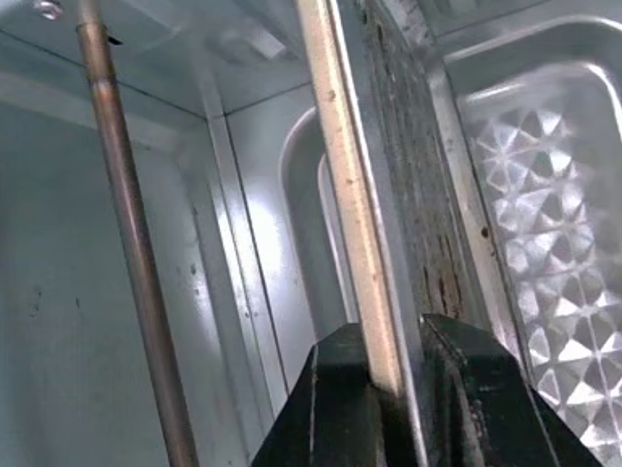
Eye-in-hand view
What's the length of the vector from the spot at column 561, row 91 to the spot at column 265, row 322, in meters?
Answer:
0.157 metres
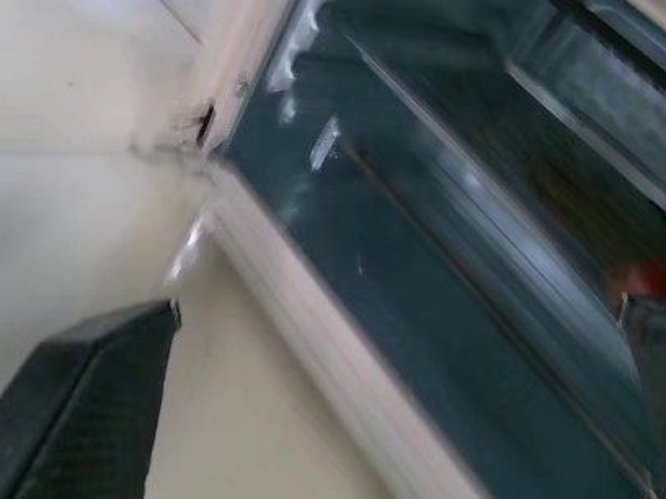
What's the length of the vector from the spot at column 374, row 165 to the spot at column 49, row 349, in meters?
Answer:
0.297 metres
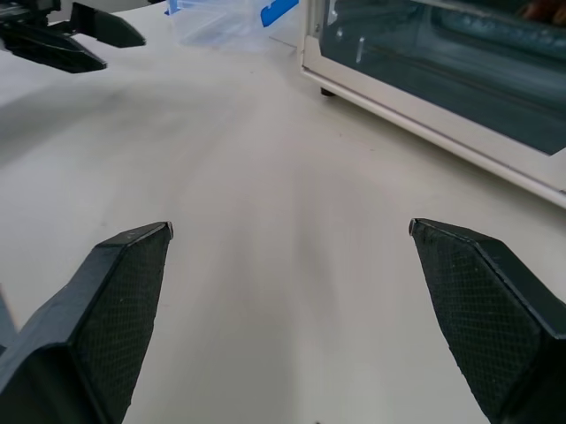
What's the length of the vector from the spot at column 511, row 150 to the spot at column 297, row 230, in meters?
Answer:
0.159 metres
